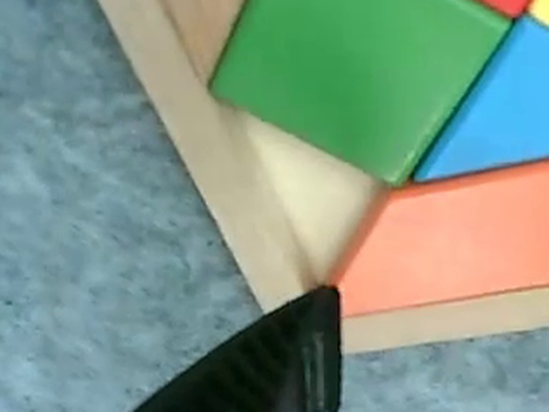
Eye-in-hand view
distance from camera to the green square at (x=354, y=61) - 12.1 centimetres
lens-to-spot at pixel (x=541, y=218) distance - 12.9 centimetres
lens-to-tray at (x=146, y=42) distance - 13.0 centimetres
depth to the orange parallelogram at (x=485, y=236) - 13.4 centimetres
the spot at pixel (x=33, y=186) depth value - 16.3 centimetres
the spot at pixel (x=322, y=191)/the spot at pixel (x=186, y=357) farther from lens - the spot at pixel (x=186, y=357)
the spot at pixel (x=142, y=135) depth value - 14.9 centimetres
